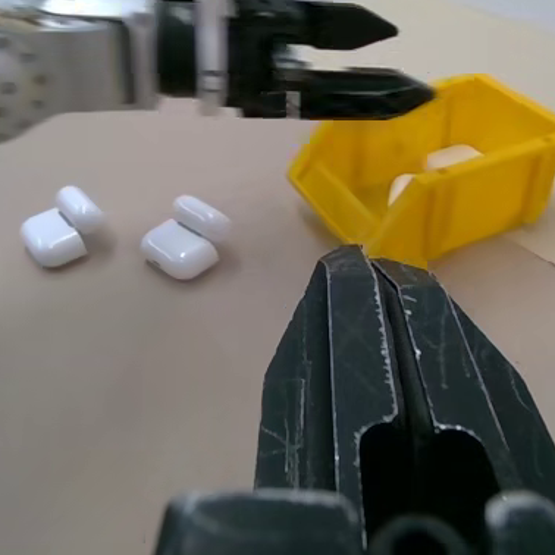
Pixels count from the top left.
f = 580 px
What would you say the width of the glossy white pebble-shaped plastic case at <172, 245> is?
1.3 inches.

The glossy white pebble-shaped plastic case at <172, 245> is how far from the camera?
14.8 inches.

